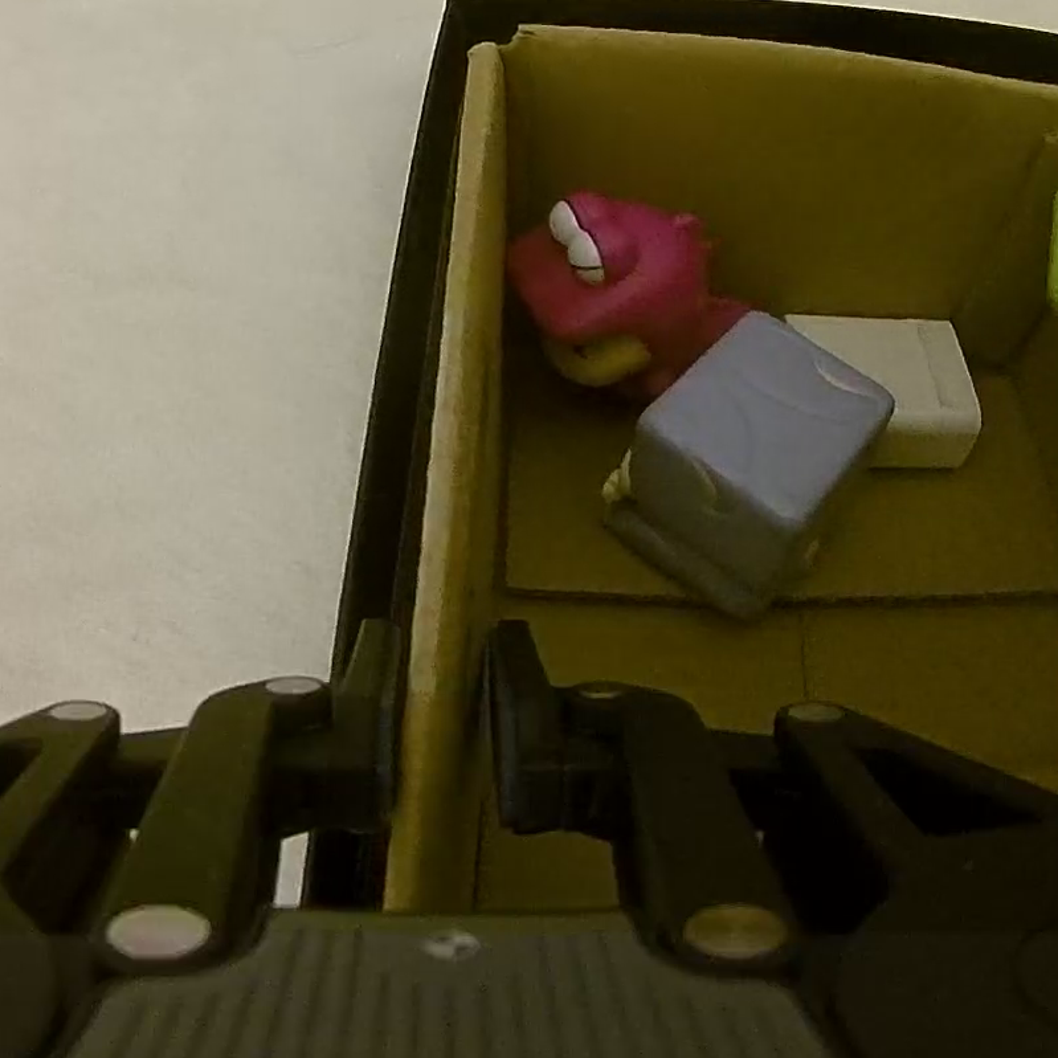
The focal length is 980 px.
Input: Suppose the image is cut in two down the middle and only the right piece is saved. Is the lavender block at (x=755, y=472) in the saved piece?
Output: yes
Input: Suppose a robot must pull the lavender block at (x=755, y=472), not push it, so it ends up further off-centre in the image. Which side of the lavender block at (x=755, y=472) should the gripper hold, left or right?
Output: right
